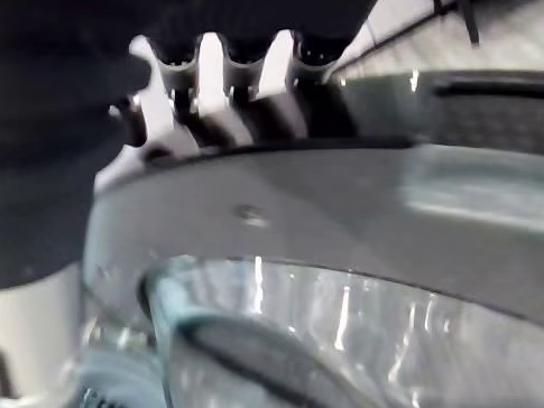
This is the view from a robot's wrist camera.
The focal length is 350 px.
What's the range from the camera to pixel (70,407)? ~3.7 inches
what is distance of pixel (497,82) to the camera ~4.0 inches
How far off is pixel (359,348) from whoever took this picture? ~9.1 inches
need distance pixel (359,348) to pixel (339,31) ~7.7 inches
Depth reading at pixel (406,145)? ~3.9 inches
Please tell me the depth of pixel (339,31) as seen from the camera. ~3.7 inches
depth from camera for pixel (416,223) ~4.5 inches
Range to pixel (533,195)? ~4.1 inches
